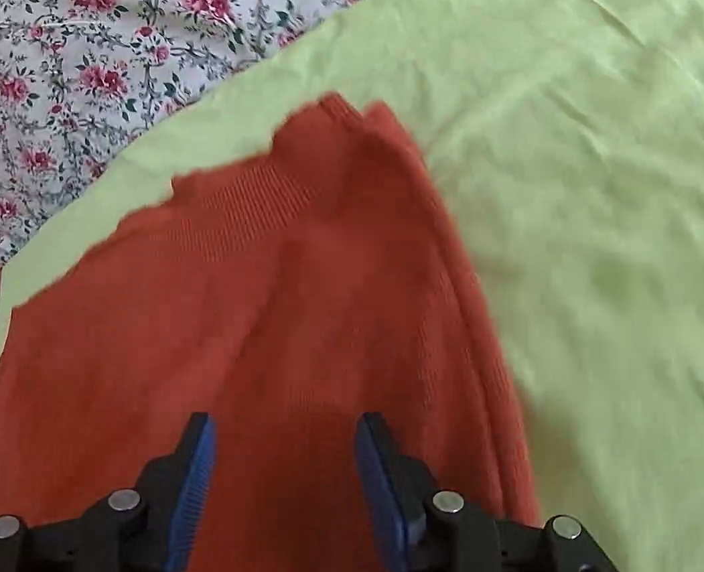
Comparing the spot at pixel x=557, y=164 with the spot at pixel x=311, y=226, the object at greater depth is the spot at pixel x=311, y=226.
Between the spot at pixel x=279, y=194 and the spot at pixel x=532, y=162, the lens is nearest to the spot at pixel x=532, y=162.
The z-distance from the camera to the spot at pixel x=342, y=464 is 12.5 cm.
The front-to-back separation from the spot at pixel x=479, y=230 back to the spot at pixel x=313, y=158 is 6.0 cm.
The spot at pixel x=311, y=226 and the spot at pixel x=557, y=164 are 12.5 cm apart.
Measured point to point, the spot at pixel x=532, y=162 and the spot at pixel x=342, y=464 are 15.0 cm apart.
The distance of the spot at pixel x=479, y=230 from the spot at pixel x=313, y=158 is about 10.8 cm.
